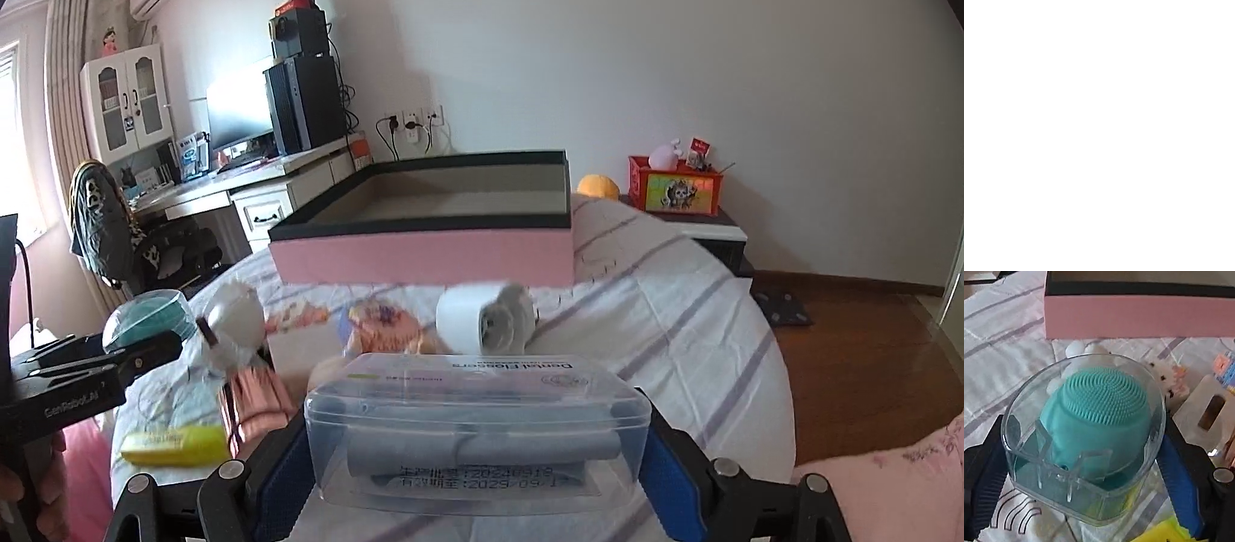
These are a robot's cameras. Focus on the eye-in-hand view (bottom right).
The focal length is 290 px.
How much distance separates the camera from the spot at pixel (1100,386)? about 10.5 cm
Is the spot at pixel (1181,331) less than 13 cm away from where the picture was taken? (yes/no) no
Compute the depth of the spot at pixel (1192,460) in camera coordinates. about 8.9 cm
